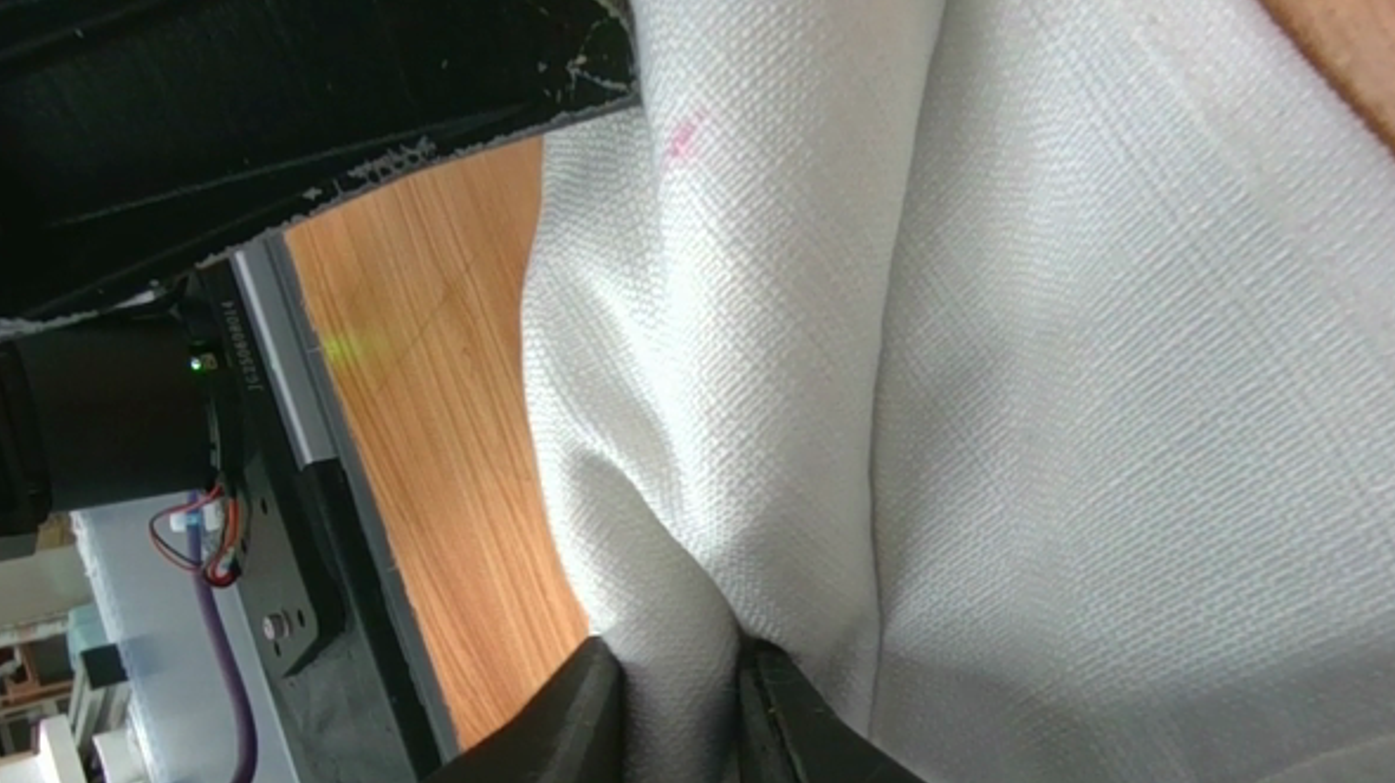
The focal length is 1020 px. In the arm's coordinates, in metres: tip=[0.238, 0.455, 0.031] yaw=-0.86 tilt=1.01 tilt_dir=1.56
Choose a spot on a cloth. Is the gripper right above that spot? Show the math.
Cloth: at (1055, 408)
Spot straight below the gripper: (775, 622)
Gap right in the image ≈ 0.045 m
Gap up in the image ≈ 0.039 m
Image right, in the arm's axes = (cos(yaw), sin(yaw)) = (cos(-0.86), sin(-0.86)) = (0.652, -0.758)
Image up, in the arm's axes = (-sin(yaw), cos(yaw)) = (0.758, 0.652)
Move = gap right · image right + gap up · image up = 0.045 · (0.652, -0.758) + 0.039 · (0.758, 0.652) = (0.059, -0.009) m
Goal = tip + move = (0.238, 0.455) + (0.059, -0.009) = (0.297, 0.446) m
Distance to move = √(0.059² + (-0.009)²) = 0.060 m
Lined up (within 0.02 m)? 0.060 ≥ 0.02, so no
